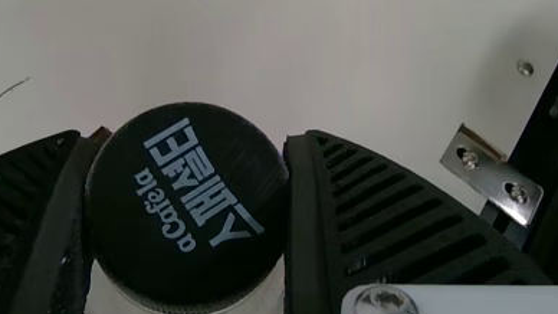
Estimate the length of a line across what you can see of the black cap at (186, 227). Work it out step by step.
Real size ≈ 4.0 cm
Endpoints: (186, 104), (186, 308)
Size in pixels = 308 - 104 = 204 px
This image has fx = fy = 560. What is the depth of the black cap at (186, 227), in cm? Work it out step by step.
Depth = focal length * real size / size in pixels = 560 * 4.0 / 204 = 11.0 cm
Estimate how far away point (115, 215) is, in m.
0.10
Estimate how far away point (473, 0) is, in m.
0.45
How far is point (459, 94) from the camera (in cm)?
40.4
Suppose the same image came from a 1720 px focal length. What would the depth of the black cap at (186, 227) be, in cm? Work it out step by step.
Depth = focal length * real size / size in pixels = 1720 * 4.0 / 204 = 33.7 cm
